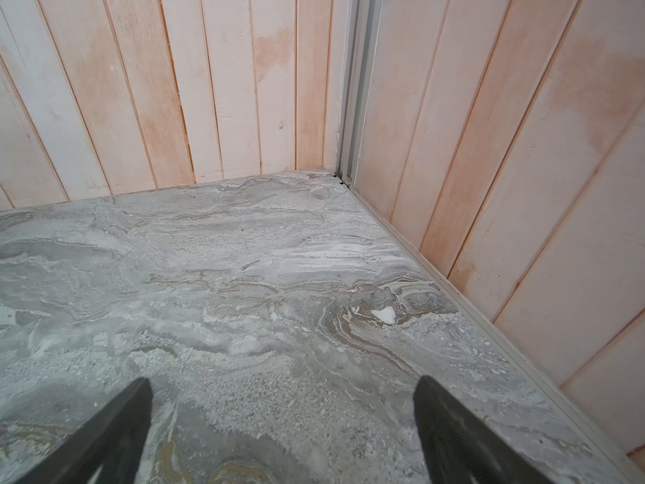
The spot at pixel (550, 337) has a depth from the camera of 282mm.
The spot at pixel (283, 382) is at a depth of 203mm.
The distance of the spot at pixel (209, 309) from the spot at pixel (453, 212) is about 301mm.
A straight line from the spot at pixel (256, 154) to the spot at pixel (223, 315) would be 314mm long.
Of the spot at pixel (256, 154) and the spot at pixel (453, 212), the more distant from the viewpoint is the spot at pixel (256, 154).
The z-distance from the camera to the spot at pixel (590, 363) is 259mm.
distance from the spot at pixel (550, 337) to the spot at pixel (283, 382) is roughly 249mm
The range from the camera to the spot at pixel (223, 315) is 240mm.
